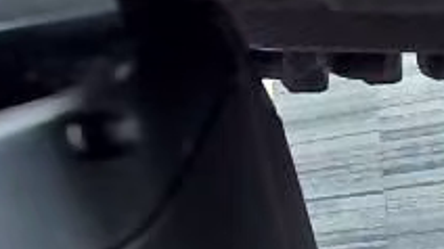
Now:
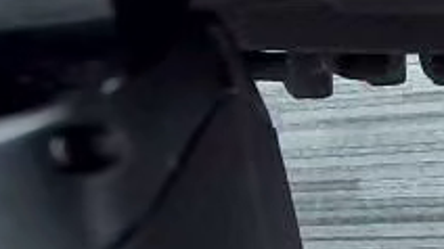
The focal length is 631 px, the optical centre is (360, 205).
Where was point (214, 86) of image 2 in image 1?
on the gripper
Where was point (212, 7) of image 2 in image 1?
on the gripper
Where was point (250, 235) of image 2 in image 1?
on the gripper
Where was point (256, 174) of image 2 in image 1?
on the gripper
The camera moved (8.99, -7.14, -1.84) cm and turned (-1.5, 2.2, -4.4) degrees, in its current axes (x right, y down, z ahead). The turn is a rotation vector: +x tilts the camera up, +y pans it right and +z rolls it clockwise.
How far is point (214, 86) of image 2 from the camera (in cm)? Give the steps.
Match in image 1: it moves with the camera, so can't triangulate
Estimated depth ≈ 6.2 cm
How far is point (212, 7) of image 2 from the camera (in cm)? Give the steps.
Match in image 1: it moves with the camera, so can't triangulate
Estimated depth ≈ 6.3 cm
